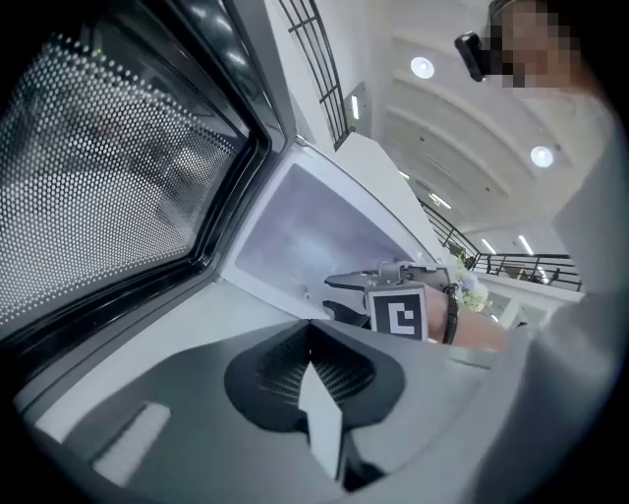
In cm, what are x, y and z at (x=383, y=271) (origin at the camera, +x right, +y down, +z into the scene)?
(9.4, 2.7, 18.2)

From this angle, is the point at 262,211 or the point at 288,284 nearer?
the point at 262,211

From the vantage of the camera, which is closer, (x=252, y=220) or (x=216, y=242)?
(x=216, y=242)

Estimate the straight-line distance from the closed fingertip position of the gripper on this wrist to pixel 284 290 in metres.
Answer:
0.17

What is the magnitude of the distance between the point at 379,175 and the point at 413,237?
3230mm

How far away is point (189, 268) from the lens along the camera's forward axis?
0.14m

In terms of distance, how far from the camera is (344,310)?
226 millimetres

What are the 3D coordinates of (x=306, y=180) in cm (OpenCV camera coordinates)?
(-0.8, -9.8, 19.7)

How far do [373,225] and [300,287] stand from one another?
0.18 metres

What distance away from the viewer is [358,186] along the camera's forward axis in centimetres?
19.8

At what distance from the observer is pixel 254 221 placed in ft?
0.69

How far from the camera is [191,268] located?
0.15m

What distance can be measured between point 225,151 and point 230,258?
0.16 m

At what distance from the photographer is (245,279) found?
240 millimetres

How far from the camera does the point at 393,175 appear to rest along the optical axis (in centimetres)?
266.7

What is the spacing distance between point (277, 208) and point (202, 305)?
0.18m

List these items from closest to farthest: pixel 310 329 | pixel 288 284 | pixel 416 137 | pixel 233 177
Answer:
pixel 310 329
pixel 233 177
pixel 288 284
pixel 416 137

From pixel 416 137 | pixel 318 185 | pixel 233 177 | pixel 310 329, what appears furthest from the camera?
pixel 416 137

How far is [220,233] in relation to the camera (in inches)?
6.50

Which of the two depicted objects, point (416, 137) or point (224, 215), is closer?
point (224, 215)

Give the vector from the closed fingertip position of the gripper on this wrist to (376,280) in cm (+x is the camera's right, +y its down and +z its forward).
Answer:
(8.7, -1.0, 9.6)

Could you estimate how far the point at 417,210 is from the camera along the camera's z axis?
255.6 cm

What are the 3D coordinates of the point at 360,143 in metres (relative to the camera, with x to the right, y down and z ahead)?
(1.167, -2.593, 3.054)

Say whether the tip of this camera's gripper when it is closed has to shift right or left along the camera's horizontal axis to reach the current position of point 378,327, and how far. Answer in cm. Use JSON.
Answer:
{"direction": "right", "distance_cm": 5.7}

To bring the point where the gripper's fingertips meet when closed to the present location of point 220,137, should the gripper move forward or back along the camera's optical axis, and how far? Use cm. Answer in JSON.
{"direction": "back", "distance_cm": 2.2}

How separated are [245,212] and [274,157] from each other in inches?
3.10

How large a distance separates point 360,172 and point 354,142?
0.99 m
